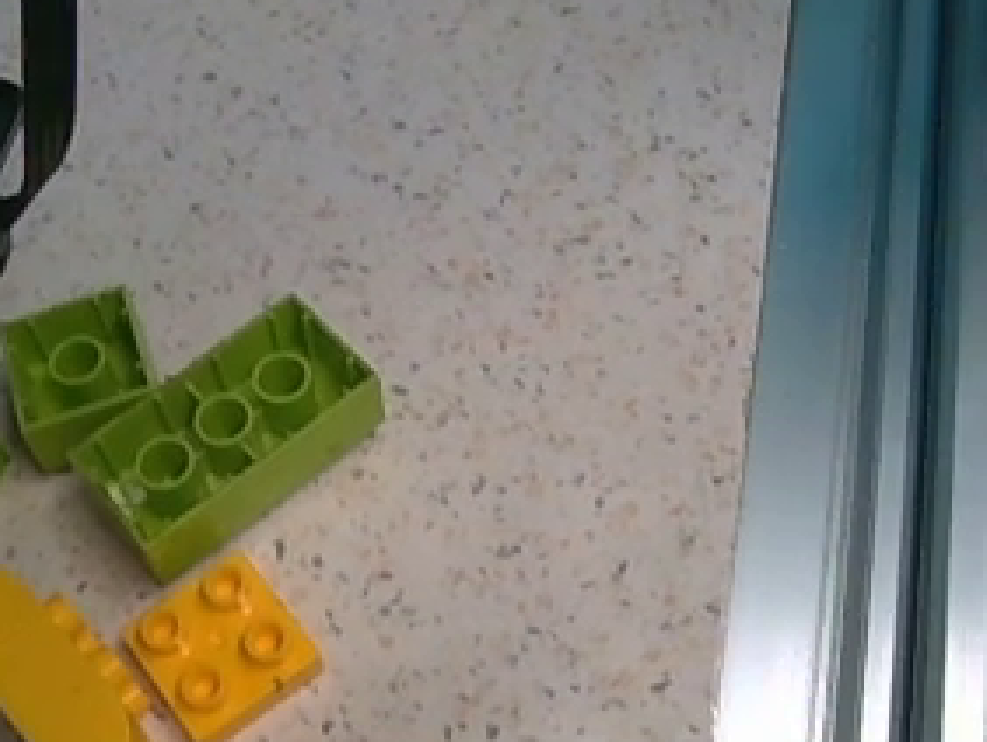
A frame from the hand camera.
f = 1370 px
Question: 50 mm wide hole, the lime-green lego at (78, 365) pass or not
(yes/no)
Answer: Yes.

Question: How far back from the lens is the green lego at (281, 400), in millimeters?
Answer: 298 mm.

